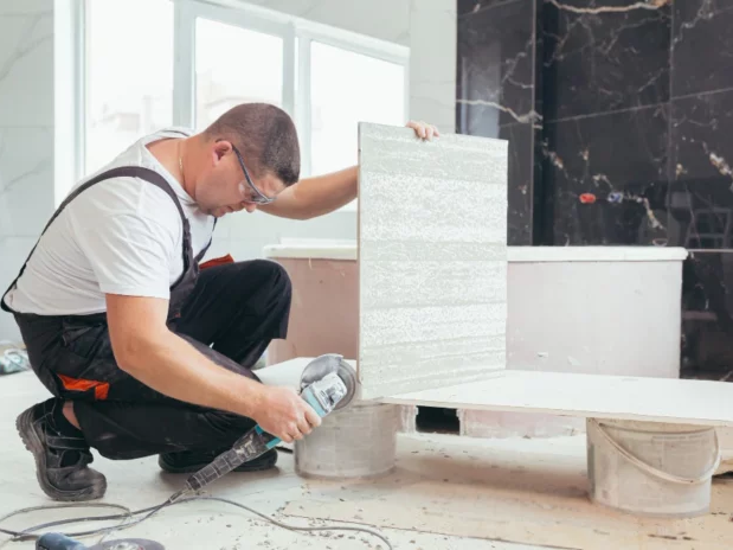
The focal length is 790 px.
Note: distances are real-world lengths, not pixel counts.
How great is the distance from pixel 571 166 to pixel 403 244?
1793mm

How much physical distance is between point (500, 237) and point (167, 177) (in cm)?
83

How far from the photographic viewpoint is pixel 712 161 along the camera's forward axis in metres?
2.81

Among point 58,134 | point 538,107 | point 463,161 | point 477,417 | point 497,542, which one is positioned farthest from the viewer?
point 58,134

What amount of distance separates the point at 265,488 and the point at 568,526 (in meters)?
0.68

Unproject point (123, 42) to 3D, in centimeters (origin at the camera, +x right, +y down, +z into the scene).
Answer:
(-139, -133, 452)

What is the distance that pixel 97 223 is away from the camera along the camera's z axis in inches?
58.3

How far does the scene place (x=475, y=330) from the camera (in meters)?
1.94

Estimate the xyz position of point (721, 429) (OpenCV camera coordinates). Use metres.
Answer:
(1.08, 0.47, 2.45)

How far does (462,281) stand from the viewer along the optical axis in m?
1.89

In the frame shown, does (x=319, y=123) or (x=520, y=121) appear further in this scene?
(x=319, y=123)

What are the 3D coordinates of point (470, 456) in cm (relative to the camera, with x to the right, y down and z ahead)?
(28, 48, 212)

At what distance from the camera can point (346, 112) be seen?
455 cm

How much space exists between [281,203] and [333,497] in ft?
2.43

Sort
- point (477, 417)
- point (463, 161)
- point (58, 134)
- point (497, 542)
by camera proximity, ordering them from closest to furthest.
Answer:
point (497, 542) → point (463, 161) → point (477, 417) → point (58, 134)

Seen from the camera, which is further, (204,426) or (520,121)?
(520,121)

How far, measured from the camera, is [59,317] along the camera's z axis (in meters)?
1.68

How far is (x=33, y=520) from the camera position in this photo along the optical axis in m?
1.60

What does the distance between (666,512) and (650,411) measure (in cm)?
23

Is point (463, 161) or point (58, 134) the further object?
point (58, 134)

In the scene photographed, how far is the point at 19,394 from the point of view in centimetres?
288

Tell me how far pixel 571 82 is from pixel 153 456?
2.27m

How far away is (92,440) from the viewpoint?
1.74 m
